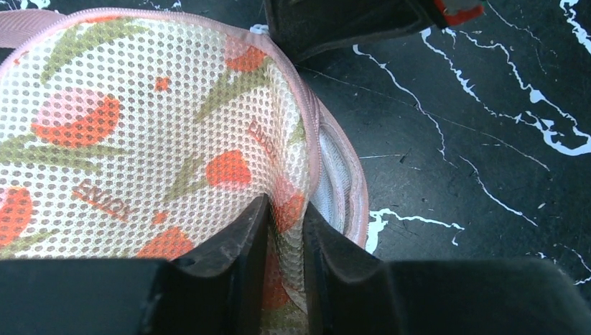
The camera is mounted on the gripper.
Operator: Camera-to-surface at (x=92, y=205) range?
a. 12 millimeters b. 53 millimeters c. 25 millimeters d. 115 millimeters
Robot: d.
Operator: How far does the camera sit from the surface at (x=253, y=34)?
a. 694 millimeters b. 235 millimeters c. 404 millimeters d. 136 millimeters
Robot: d.
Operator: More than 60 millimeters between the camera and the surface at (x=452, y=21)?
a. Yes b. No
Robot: a.
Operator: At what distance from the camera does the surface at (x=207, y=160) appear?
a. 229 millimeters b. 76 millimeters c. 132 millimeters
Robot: c.
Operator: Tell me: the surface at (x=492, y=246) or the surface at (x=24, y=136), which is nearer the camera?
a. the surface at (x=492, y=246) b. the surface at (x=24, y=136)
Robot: b.
